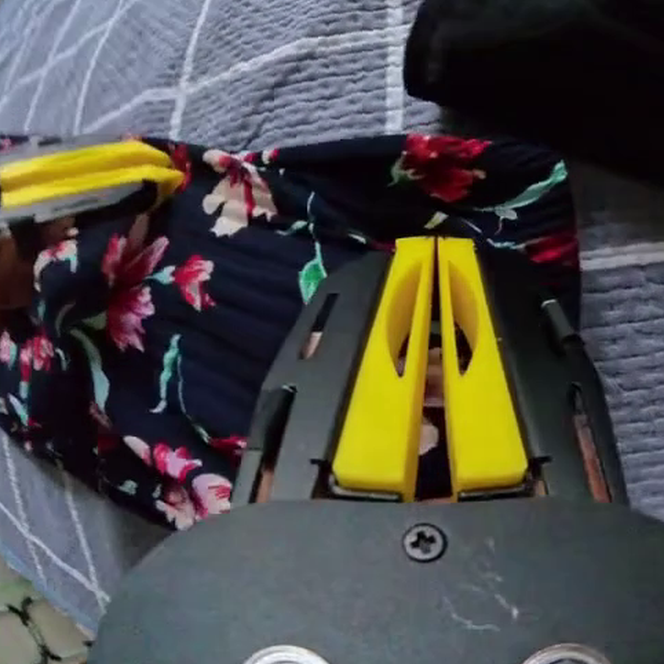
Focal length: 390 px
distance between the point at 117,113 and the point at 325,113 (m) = 0.224
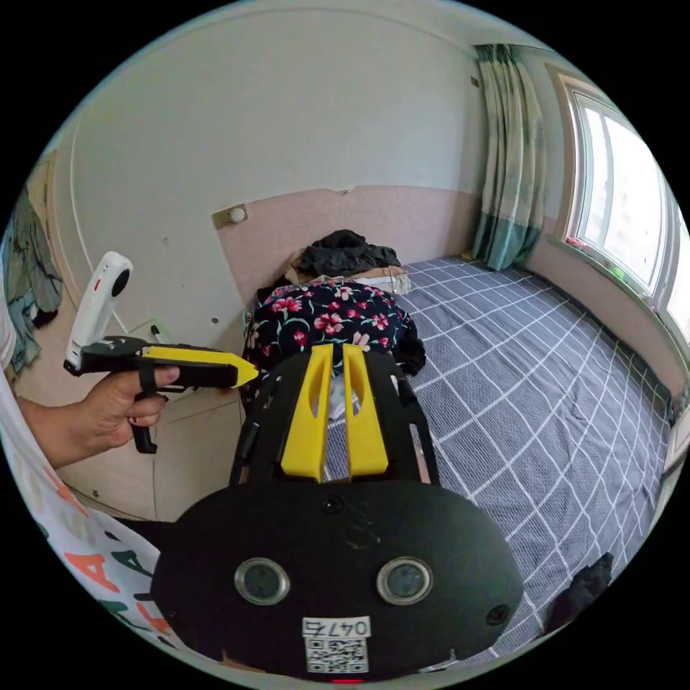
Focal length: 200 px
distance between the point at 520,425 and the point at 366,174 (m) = 1.262
